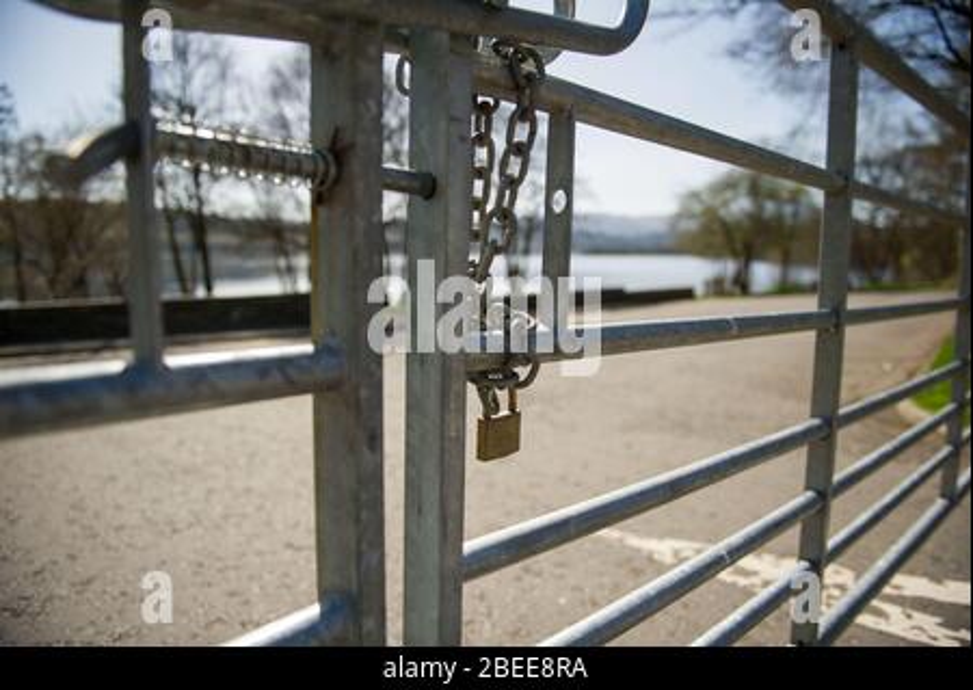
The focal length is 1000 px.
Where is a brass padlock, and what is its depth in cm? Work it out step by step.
Position in the image: (498, 431)
Edge pixels: (485, 461), (515, 390)
Size in pixels = √((515 − 485)² + (461 − 390)²) = 77 px
Physical size ≈ 7.3 cm
Depth = focal length × physical size / size in pixels = 1000 × 7.3 / 77 = 94.8 cm
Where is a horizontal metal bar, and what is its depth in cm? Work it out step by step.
Position in the image: (221, 156)
Edge pixels: (52, 156), (433, 178)
Size in pixels = √((433 − 52)² + (178 − 156)²) = 382 px
Physical size ≈ 27.3 cm
Depth = focal length × physical size / size in pixels = 1000 × 27.3 / 382 = 71.5 cm
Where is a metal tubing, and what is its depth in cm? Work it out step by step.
Position in the image: (349, 325)
Edge pixels: (349, 22), (353, 641)
Size in pixels = √((353 − 349)² + (641 − 22)²) = 619 px
Physical size ≈ 48.3 cm
Depth = focal length × physical size / size in pixels = 1000 × 48.3 / 619 = 78.0 cm
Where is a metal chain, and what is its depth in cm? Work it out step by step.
Position in the image: (504, 200)
Edge pixels: (491, 412), (509, 44)
Size in pixels = √((509 − 491)² + (412 − 44)²) = 368 px
Physical size ≈ 33.8 cm
Depth = focal length × physical size / size in pixels = 1000 × 33.8 / 368 = 91.8 cm
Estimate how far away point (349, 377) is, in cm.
77.9
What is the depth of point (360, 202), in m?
0.763
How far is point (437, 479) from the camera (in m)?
0.869
